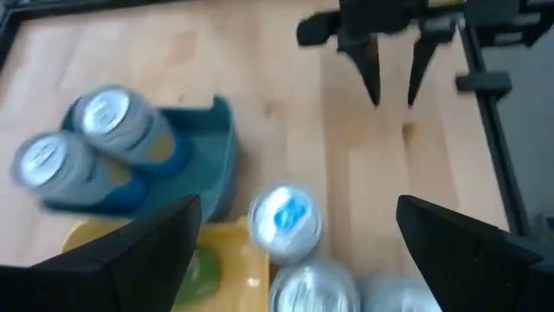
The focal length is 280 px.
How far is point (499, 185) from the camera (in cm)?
31.2
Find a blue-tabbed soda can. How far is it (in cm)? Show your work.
Location: (118, 121)
Opposite edges: (118, 157), (147, 101)
Span in the image = √((147 − 118)² + (157 − 101)²) = 63 px
Real span ≈ 6.5 cm
Depth = focal length × real span ÷ span in the image = 280 × 6.5 ÷ 63 = 28.9 cm
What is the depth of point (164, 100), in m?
0.430
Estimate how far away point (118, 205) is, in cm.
32.2
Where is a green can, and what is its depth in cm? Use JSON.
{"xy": [202, 276], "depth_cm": 27.8}
